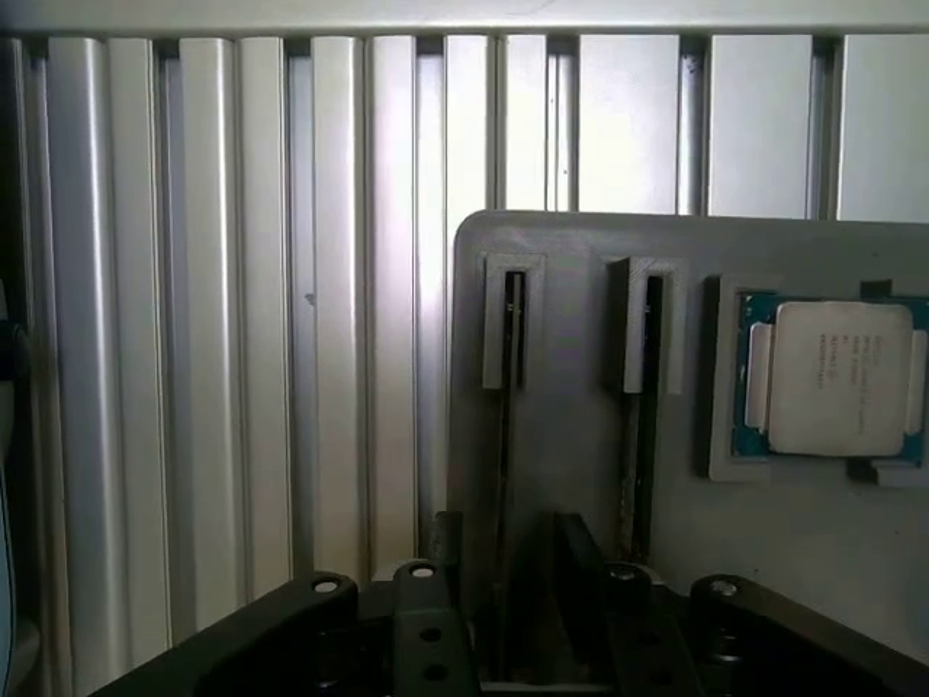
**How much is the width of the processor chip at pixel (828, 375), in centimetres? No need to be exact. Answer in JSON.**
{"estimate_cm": 4}

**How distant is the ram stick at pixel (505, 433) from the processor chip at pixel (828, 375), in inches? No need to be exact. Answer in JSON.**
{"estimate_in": 4}

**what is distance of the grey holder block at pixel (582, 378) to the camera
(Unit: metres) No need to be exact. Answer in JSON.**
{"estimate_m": 0.17}

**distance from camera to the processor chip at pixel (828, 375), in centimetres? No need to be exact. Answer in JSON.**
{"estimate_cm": 15}

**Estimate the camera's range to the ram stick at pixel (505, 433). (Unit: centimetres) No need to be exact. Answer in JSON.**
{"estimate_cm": 17}

